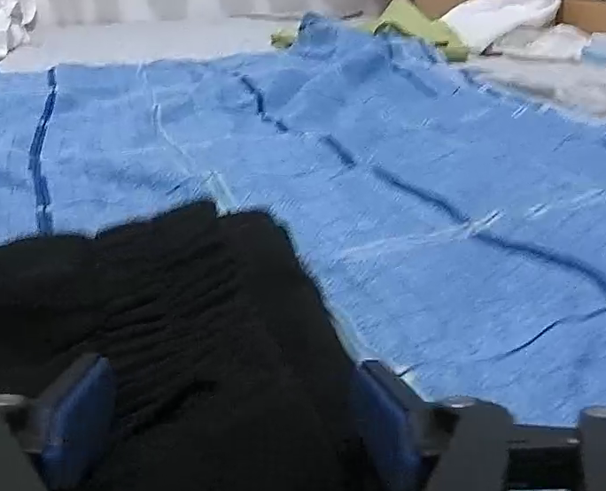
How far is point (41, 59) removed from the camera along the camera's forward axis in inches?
41.84

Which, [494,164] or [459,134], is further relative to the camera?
[459,134]

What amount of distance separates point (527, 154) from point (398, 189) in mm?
130

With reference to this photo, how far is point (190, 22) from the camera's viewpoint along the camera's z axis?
1579 mm

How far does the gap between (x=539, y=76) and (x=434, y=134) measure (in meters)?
0.371

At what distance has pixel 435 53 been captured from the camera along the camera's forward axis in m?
0.799

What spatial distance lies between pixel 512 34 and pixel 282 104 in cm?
57.9

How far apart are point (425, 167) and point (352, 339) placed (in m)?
0.226

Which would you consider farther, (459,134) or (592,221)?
(459,134)

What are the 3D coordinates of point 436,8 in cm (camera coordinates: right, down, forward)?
(34.0, -58.5, 156.6)

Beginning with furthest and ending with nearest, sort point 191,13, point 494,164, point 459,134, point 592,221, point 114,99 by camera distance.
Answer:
point 191,13 → point 114,99 → point 459,134 → point 494,164 → point 592,221

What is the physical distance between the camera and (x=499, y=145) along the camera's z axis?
489mm

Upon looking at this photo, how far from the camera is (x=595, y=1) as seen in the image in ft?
3.398

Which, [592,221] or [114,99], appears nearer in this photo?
[592,221]

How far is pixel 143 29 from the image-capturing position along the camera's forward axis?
1.468m

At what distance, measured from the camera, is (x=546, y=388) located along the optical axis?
0.207 metres

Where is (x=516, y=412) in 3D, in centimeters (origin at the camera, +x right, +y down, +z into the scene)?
(6.8, 5.3, 19.7)

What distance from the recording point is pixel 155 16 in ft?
5.623

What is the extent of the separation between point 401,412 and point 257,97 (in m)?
0.564

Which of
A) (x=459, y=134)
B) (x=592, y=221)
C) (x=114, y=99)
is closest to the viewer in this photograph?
(x=592, y=221)

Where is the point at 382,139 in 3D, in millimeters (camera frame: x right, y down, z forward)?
(61, -81, 506)

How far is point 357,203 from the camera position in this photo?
0.378 meters

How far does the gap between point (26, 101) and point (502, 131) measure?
45.5cm
